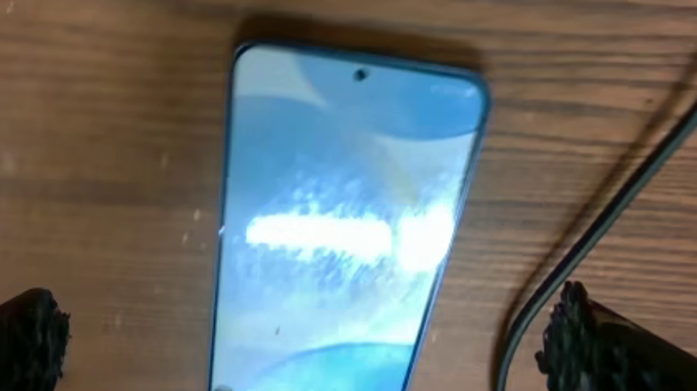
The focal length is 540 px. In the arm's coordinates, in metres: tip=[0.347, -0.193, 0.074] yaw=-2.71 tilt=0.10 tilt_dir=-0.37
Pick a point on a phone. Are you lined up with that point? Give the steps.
Phone: at (354, 124)
Where the gripper would land: (327, 154)
Gap right in the image ~ 0.008 m
Gap up in the image ~ 0.011 m
Image right, in the arm's axes = (cos(yaw), sin(yaw)) = (cos(-2.71), sin(-2.71)) = (-0.908, -0.418)
Image up, in the arm's axes = (-sin(yaw), cos(yaw)) = (0.418, -0.908)
Move = gap right * image right + gap up * image up = 0.008 * (-0.908, -0.418) + 0.011 * (0.418, -0.908) = (-0.003, -0.013) m
Goal = tip + move = (0.347, -0.193) + (-0.003, -0.013) = (0.344, -0.206) m
Distance to move = sqrt((-0.003)**2 + (-0.013)**2) = 0.013 m
Lined up (within 0.02 m)? 0.013 < 0.02, so yes
